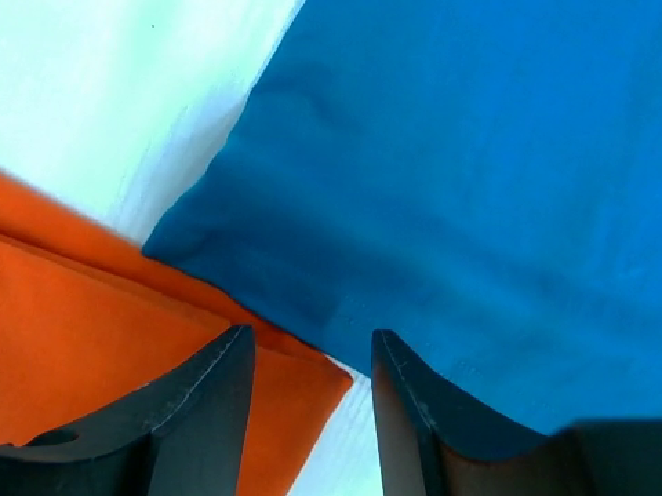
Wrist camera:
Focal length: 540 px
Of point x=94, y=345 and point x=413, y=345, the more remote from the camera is point x=413, y=345.
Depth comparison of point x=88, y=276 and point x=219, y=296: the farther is point x=219, y=296.
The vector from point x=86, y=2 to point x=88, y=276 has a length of 3 in.
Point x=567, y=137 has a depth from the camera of 7 in.
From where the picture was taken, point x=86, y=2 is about 6 in away.
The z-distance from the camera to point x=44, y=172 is 6 in.
